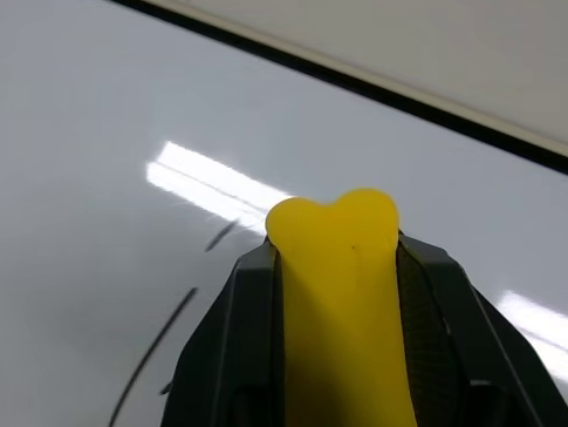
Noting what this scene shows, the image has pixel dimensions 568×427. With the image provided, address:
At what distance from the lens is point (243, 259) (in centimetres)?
9.0

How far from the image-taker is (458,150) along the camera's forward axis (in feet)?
0.421

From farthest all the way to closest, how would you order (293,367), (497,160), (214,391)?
(497,160) → (293,367) → (214,391)

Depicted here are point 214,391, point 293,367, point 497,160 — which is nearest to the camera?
point 214,391

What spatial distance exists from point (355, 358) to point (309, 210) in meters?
0.031

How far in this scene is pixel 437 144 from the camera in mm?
130

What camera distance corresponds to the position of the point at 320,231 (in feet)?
0.316

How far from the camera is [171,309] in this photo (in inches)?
5.19

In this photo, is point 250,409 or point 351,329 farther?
point 351,329

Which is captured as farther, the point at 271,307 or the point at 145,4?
the point at 145,4

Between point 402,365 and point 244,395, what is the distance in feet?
0.128

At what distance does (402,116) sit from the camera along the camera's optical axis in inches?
5.28

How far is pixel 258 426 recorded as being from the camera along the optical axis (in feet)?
0.206

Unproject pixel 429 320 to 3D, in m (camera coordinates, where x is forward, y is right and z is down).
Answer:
(0.073, 0.023, 0.017)

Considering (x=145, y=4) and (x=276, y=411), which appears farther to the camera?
(x=145, y=4)

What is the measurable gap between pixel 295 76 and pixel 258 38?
1.9cm

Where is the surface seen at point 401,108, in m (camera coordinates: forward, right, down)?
(0.135, 0.035, -0.031)

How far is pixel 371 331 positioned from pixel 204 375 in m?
0.038

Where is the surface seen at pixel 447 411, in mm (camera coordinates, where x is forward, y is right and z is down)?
(66, 24, 29)

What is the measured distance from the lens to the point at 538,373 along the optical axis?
0.208 feet

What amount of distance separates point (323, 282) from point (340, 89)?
0.070m

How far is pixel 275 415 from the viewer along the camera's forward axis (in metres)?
0.065

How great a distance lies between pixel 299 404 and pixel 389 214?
1.65 inches
